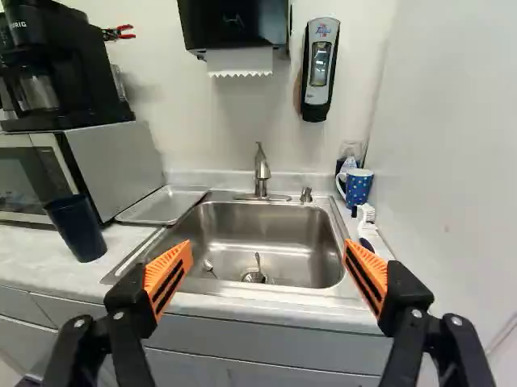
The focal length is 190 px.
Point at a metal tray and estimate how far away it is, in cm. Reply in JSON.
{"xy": [160, 209], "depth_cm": 77.2}
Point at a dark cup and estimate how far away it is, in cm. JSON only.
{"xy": [73, 215], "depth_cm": 45.4}
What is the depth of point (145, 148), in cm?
79.9
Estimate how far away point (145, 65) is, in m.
0.768
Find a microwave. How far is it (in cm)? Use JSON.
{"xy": [108, 163], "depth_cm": 63.6}
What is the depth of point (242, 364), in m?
0.487
